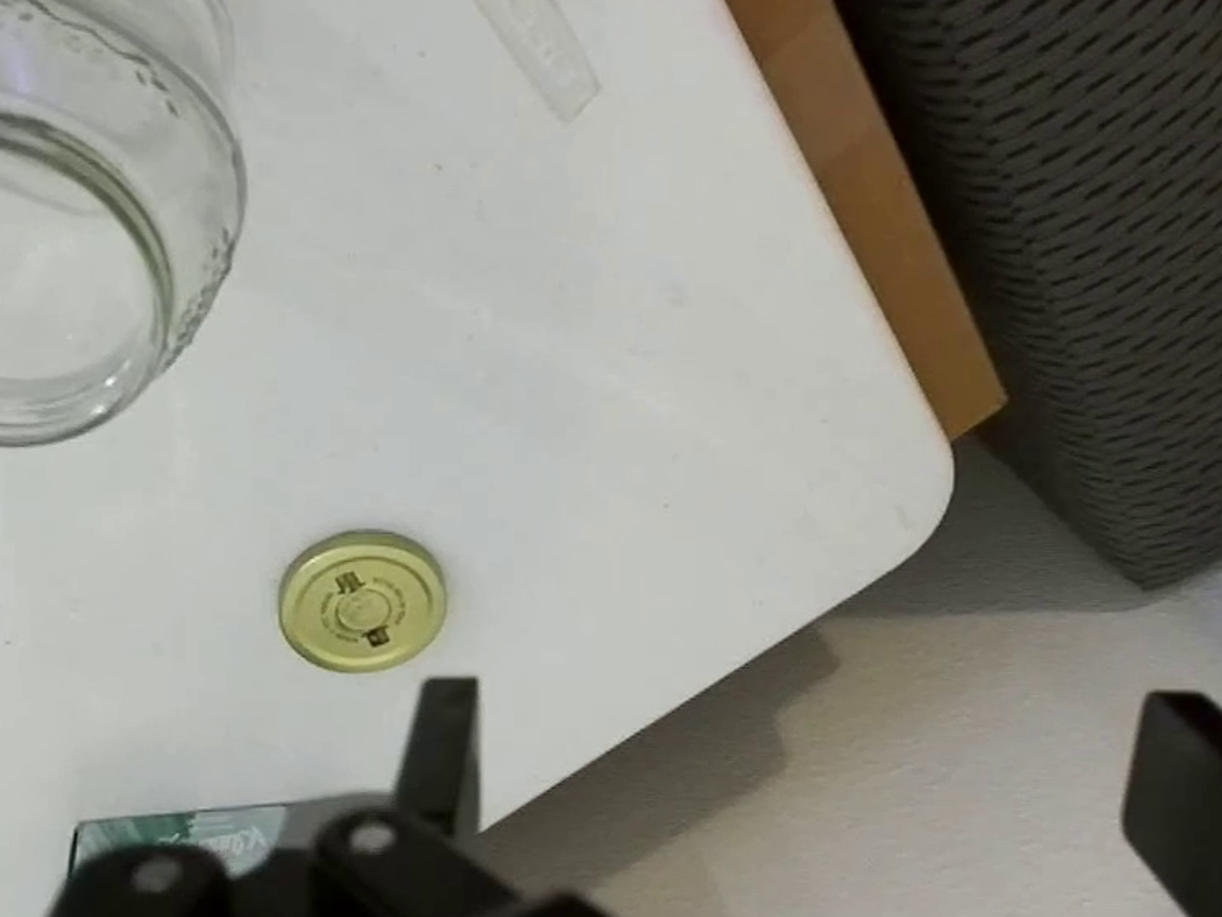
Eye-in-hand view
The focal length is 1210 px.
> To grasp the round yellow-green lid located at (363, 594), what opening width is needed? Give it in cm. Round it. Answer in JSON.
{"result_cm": 6}
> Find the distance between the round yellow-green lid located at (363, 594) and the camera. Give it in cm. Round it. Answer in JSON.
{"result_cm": 47}
